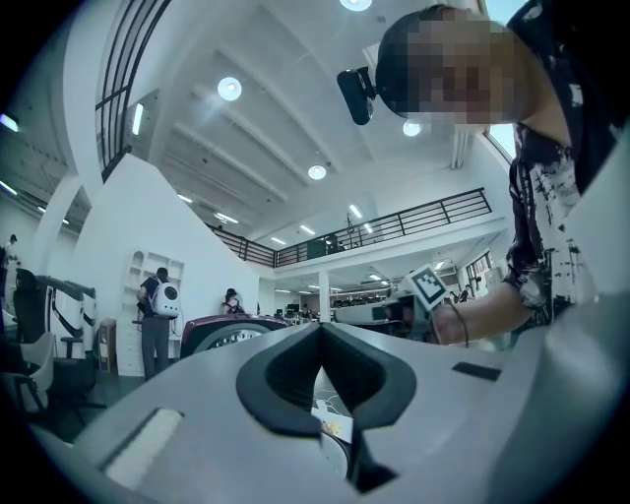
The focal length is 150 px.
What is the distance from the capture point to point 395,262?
14.624 feet

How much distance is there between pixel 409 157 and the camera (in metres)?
4.355

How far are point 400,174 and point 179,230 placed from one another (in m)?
6.591

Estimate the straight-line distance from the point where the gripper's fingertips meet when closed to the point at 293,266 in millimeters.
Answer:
5650

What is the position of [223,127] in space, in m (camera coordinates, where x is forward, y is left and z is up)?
(3.649, 3.122, 4.149)

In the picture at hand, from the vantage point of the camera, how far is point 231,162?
4769 mm

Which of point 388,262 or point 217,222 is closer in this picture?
point 388,262

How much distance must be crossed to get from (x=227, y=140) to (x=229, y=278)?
15.798ft

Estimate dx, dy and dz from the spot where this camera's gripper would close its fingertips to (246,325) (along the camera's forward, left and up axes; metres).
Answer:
(0.185, 0.166, -0.114)

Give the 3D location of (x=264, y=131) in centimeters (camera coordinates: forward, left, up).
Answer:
(409.9, 178.9, 406.0)

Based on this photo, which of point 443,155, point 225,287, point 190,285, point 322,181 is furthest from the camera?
point 322,181

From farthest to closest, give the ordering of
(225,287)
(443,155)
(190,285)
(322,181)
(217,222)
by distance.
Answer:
(217,222), (322,181), (443,155), (225,287), (190,285)

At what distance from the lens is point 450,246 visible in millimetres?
3129

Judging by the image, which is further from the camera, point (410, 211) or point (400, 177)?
point (400, 177)

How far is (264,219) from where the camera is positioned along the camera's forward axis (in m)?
8.141

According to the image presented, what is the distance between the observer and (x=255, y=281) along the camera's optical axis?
3.877 m

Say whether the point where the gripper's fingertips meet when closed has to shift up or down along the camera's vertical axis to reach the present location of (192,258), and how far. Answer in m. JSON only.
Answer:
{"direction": "down", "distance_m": 0.099}

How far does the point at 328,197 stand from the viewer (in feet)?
20.067

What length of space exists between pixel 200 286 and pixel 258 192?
5.322m

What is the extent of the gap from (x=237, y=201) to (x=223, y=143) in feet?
10.083

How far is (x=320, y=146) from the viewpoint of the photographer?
4512 mm

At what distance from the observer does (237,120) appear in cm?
347.5

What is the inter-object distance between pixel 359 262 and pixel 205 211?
778.1 cm

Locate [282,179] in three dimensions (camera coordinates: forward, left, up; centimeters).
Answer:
(613.0, 155.0, 315.7)

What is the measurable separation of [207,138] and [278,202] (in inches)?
166.88

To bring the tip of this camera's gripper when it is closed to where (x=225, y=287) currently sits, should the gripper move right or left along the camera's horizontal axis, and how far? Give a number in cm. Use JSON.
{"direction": "left", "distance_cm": 210.3}

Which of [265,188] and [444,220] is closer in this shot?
[444,220]
